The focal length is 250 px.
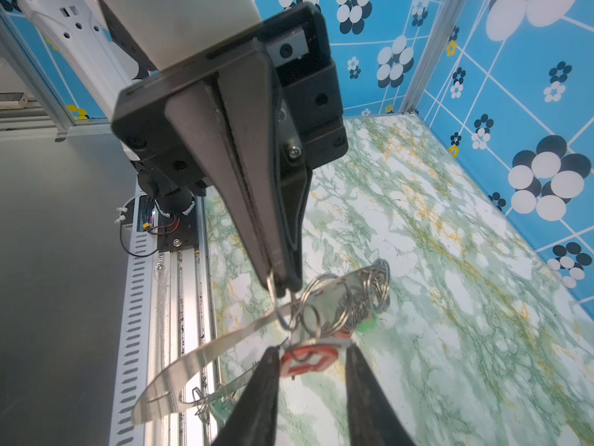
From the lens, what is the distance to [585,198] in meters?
0.48

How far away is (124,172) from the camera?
1.908 feet

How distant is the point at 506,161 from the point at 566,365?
0.44m

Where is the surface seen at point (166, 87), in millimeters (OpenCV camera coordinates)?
(-54, -53, 106)

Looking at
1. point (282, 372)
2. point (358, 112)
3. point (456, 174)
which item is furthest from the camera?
point (358, 112)

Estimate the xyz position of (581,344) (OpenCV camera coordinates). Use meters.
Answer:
(0.536, 0.215, 0.440)

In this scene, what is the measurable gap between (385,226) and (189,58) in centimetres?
51.5

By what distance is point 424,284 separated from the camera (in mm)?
485

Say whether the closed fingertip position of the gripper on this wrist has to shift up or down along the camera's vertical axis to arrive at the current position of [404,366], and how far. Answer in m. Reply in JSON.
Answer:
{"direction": "down", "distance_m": 0.170}

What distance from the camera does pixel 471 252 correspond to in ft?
1.75

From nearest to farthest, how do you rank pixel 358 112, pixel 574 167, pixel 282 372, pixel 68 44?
1. pixel 282 372
2. pixel 68 44
3. pixel 574 167
4. pixel 358 112

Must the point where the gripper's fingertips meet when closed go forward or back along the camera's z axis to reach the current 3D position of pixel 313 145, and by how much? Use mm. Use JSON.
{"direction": "forward", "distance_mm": 43}

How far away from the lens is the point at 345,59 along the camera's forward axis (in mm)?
707

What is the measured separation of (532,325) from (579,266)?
0.19 meters

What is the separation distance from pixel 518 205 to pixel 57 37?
0.90m

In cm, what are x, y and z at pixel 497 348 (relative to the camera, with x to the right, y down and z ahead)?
(35.7, 20.9, 42.8)

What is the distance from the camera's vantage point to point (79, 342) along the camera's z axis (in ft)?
1.30

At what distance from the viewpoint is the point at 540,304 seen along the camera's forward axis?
47.8cm

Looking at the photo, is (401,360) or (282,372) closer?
(282,372)

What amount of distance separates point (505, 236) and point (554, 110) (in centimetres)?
27.5

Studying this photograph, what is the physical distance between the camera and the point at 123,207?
0.53 metres

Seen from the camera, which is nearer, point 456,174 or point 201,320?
point 201,320

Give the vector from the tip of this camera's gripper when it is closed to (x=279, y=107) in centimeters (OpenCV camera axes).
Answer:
(-1.2, -9.3, 0.8)

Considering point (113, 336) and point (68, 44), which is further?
point (113, 336)

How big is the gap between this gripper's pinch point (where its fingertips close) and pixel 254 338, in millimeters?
349

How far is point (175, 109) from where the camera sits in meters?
0.10

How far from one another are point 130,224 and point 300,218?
50.6 centimetres
